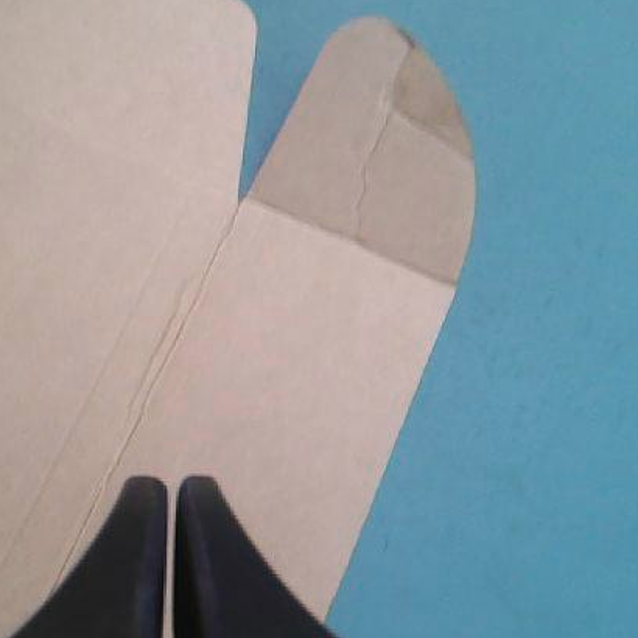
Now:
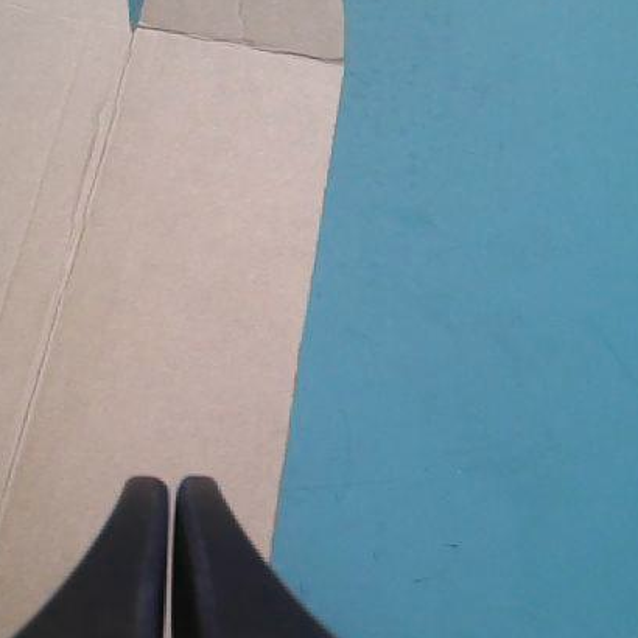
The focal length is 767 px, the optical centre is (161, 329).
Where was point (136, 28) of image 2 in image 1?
[243, 200]
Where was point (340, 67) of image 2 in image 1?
[451, 290]
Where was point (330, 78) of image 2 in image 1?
[437, 301]
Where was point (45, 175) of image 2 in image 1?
[115, 350]
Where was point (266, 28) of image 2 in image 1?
[380, 225]
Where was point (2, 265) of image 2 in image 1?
[51, 444]
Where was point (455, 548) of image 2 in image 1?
out of view
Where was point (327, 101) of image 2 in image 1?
[425, 326]
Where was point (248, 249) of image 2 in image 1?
[303, 482]
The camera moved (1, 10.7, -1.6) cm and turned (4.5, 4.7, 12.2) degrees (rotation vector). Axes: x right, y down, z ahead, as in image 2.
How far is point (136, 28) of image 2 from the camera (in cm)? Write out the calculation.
In image 1: (243, 200)
Lens distortion: small
With the camera's turn undone = (243, 200) rotated by (-4.5, -4.7, -12.2) degrees = (157, 254)
Disparity in y = 254 - 28 = 226 px
Pixels from centre = 254 - 329 = -75 px
Depth = (focal length * move down - pixels from centre * move ahead) / disparity = (767 * 10.7 - (-75) * (-1.6)) / 226 = (8206.9 - 120) / 226 = 8086.9 / 226 = 35.8 cm
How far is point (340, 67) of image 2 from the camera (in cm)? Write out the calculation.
In image 1: (451, 290)
Lens distortion: small
With the camera's turn undone = (451, 290) rotated by (-4.5, -4.7, -12.2) degrees = (373, 298)
Disparity in y = 298 - 67 = 231 px
Pixels from centre = 298 - 329 = -31 px
Depth = (focal length * move down - pixels from centre * move ahead) / disparity = (767 * 10.7 - (-31) * (-1.6)) / 231 = (8206.9 - 49.6) / 231 = 8157.3 / 231 = 35.3 cm
